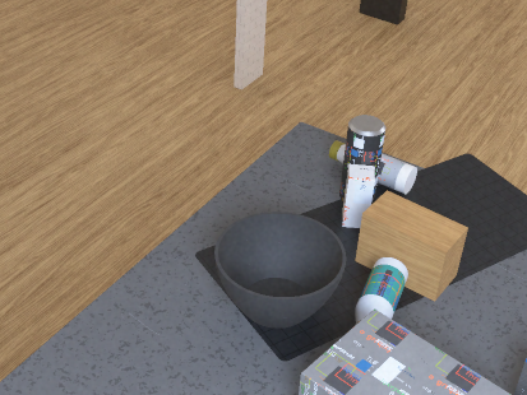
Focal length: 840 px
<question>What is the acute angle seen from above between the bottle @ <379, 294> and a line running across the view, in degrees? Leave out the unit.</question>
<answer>68</answer>
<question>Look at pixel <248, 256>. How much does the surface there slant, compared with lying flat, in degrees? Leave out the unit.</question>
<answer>63</answer>
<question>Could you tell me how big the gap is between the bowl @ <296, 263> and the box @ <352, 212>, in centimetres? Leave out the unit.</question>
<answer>10</answer>
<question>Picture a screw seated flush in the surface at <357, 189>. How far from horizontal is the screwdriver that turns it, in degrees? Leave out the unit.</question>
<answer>0</answer>
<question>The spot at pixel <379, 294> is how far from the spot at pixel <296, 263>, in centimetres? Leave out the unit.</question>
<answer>13</answer>
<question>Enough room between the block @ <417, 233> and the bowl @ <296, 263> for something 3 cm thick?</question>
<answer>yep</answer>
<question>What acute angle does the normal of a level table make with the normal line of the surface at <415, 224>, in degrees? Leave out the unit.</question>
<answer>0</answer>
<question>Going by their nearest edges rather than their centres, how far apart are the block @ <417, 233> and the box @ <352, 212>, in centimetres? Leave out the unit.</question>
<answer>2</answer>
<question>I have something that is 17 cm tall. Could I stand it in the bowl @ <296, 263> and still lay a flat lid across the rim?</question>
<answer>nope</answer>
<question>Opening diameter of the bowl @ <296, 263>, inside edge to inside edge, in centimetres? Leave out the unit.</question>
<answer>15</answer>
